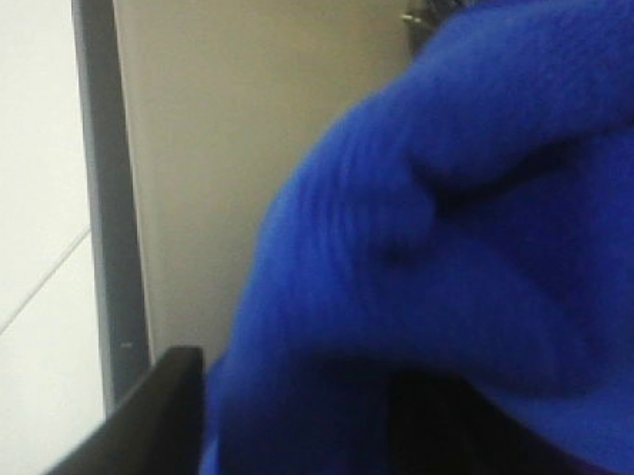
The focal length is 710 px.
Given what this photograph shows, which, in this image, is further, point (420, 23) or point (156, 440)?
point (420, 23)

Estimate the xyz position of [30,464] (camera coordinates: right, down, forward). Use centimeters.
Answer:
(-19.4, 15.3, 48.5)

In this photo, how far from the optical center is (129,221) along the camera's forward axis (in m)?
0.174

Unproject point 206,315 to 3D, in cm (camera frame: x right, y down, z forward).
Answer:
(-2.8, 2.0, 18.0)

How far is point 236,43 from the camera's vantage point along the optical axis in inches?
8.55

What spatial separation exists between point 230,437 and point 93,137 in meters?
0.098

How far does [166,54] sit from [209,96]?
17mm

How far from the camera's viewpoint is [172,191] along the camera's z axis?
185 millimetres

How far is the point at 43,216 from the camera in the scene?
51.4 cm

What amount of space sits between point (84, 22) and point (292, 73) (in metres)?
0.070

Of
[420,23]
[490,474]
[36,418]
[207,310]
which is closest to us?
[490,474]

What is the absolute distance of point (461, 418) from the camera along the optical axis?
9.4 cm

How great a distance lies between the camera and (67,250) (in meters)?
0.489

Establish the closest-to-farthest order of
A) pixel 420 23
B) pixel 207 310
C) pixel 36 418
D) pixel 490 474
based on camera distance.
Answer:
pixel 490 474 → pixel 207 310 → pixel 420 23 → pixel 36 418

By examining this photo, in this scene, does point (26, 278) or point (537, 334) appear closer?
point (537, 334)

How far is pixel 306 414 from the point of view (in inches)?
4.18

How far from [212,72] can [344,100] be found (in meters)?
0.055

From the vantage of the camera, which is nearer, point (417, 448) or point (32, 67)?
point (417, 448)

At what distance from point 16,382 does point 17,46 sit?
266 mm

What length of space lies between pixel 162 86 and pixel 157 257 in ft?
0.163

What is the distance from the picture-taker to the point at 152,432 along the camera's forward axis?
0.086 metres

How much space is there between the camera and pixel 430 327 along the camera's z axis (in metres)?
0.097

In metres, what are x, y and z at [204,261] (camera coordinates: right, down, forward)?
(-0.029, 0.006, 0.186)
